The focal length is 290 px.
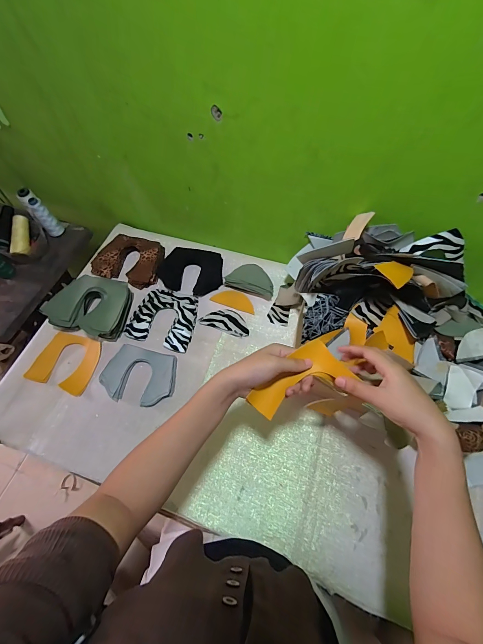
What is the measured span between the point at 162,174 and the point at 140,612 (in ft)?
2.311

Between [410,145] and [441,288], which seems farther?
[441,288]

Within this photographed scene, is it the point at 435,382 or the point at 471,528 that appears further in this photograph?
the point at 435,382

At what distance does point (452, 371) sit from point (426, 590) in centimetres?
34.4

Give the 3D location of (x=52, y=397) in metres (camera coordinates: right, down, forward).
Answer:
(-0.403, 0.161, 0.626)

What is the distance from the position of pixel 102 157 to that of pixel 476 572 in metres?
0.911

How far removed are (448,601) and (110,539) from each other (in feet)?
1.053

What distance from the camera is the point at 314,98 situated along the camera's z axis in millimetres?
433

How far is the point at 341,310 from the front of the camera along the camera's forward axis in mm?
560

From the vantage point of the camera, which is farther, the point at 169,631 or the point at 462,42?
the point at 462,42

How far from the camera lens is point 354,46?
37.3 centimetres

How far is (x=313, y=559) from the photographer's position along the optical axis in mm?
469

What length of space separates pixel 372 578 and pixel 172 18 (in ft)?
2.899

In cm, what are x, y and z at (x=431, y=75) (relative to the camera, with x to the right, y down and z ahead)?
(24.3, -31.5, 37.5)

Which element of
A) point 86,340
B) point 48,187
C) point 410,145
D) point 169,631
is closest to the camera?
point 169,631

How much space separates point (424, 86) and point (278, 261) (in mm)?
426

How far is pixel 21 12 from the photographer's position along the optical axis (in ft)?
1.585

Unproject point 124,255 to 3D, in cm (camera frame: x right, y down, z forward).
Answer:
(-31.3, -17.8, 78.3)

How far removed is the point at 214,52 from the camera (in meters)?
0.432

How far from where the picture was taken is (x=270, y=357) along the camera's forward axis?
14.63 inches

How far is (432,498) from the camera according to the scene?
0.301 metres

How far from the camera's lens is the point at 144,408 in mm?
607

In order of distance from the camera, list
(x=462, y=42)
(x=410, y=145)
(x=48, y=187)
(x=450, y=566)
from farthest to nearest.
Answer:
(x=48, y=187) > (x=410, y=145) > (x=462, y=42) > (x=450, y=566)
